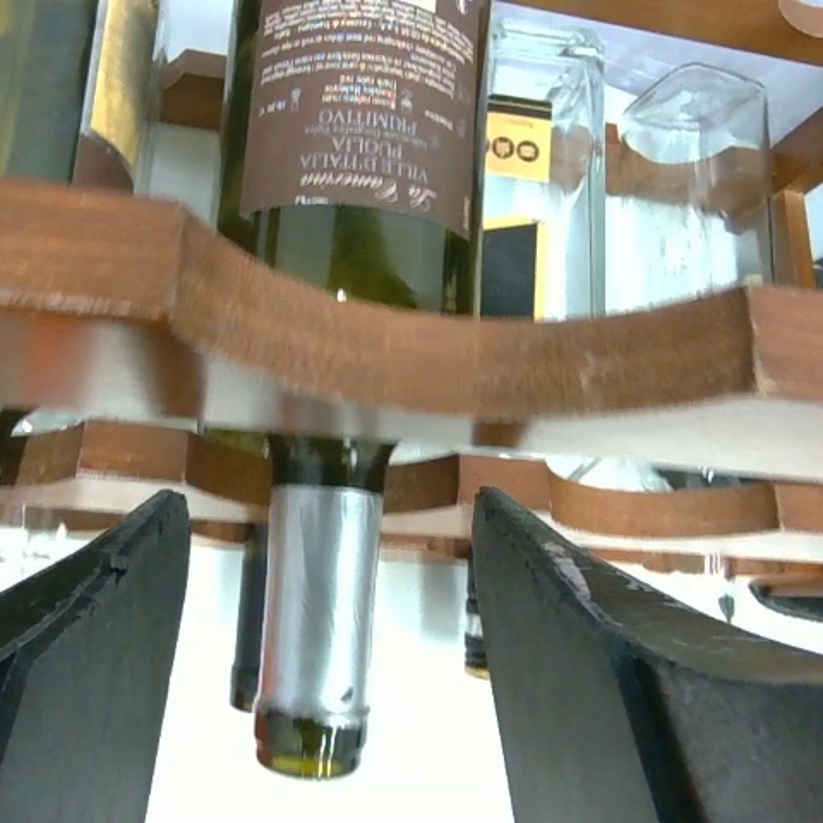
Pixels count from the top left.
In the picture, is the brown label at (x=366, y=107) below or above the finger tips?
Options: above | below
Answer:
above
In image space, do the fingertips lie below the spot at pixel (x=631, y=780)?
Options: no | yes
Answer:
no
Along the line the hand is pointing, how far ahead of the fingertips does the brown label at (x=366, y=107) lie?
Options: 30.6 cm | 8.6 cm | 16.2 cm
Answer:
8.6 cm
